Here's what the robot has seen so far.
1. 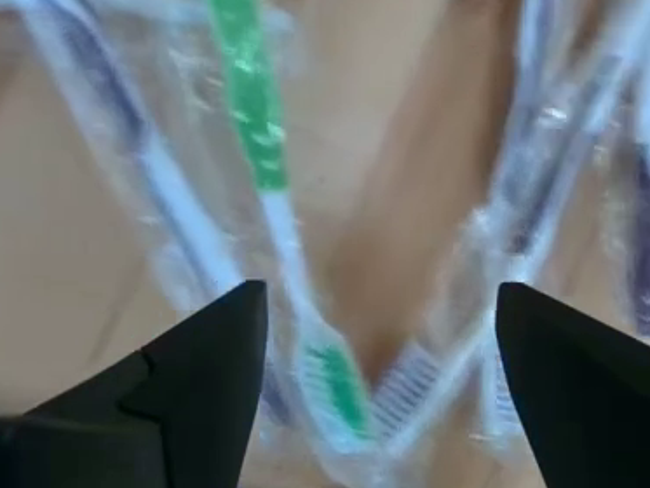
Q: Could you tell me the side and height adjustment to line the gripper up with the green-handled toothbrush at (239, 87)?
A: 3.3 cm left; 3.4 cm up.
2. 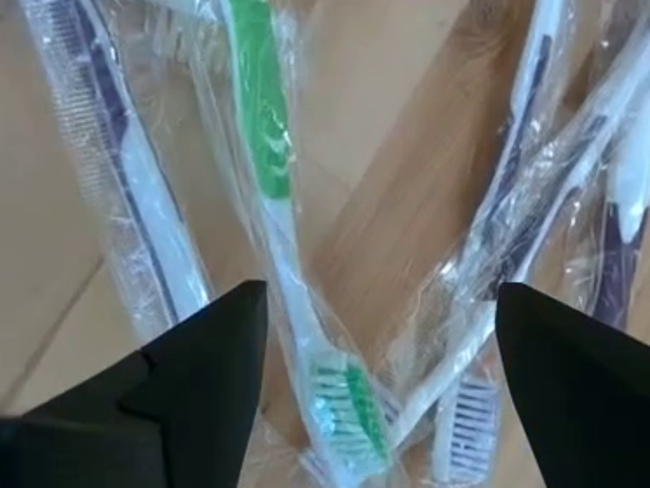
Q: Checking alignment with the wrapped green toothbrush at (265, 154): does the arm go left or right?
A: Left.
